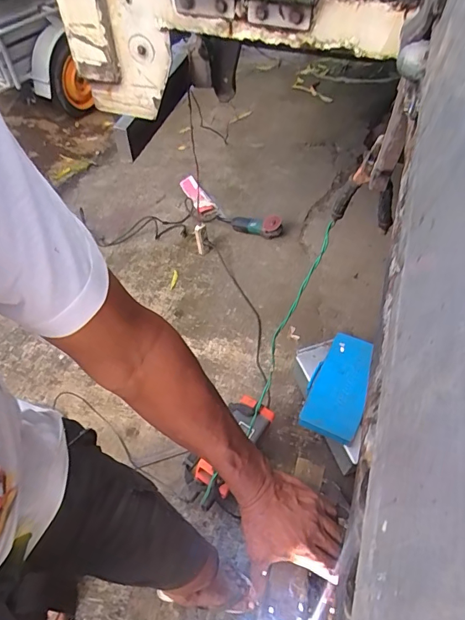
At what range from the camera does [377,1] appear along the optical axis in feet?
1.925

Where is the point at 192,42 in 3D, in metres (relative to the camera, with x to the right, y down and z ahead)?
(-0.109, -0.735, 1.201)

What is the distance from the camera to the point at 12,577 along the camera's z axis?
1.260 feet

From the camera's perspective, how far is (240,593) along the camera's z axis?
1016 millimetres

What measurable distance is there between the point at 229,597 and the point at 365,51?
1.168m

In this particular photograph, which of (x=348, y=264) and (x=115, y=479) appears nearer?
(x=115, y=479)

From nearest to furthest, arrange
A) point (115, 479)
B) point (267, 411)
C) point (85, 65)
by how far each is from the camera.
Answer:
point (115, 479), point (85, 65), point (267, 411)

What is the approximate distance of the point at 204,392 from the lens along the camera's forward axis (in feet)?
1.377

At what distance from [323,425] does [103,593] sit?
70.3 cm

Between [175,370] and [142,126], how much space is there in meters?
0.911

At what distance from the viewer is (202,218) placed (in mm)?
1935

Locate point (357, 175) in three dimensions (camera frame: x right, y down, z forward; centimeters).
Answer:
(17.7, -19.0, 61.2)

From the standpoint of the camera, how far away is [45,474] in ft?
1.506

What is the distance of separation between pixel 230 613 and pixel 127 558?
622 millimetres

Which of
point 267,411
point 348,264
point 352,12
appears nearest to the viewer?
point 352,12

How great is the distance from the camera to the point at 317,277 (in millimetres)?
1587

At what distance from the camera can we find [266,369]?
1.400 metres

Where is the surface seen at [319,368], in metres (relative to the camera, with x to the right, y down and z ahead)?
(0.249, 0.169, 1.210)

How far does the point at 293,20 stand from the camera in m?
0.640

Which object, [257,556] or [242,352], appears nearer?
[257,556]

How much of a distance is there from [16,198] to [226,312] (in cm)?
132.5

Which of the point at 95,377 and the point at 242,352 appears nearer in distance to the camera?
the point at 95,377

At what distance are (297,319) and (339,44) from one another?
3.154ft
